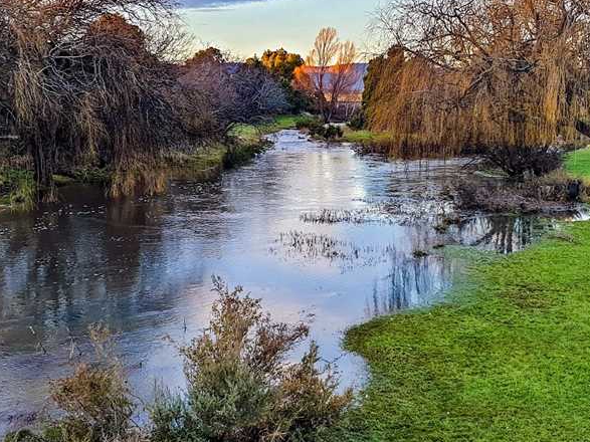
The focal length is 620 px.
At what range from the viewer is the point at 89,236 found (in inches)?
511

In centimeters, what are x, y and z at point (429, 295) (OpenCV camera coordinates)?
(187, 104, 875)

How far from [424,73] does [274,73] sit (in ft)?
161

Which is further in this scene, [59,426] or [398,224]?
[398,224]

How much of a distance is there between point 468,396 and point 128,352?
3.61m

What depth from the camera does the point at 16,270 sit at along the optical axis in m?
10.4

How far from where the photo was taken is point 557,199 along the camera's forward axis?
1647 centimetres

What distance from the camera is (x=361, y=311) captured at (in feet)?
26.9

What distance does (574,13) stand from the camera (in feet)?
35.7

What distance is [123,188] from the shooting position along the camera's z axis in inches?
413

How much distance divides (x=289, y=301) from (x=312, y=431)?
4.01m

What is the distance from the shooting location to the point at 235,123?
32911 millimetres

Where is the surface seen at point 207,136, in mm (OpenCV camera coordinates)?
(-2798, -2721, 19698)

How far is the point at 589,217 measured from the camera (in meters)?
14.4

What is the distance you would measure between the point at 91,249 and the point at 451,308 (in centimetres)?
709

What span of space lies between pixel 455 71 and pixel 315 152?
71.0 feet

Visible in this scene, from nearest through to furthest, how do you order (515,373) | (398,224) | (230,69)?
1. (515,373)
2. (398,224)
3. (230,69)

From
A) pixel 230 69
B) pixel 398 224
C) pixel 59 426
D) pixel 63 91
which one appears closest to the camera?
pixel 59 426

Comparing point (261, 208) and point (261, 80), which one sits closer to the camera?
point (261, 208)

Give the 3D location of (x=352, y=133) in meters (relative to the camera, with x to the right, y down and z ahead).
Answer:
(4.14, -6.38, 44.76)

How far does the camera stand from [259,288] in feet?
30.5

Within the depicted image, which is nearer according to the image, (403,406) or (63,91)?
(403,406)

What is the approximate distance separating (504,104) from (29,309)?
922 cm
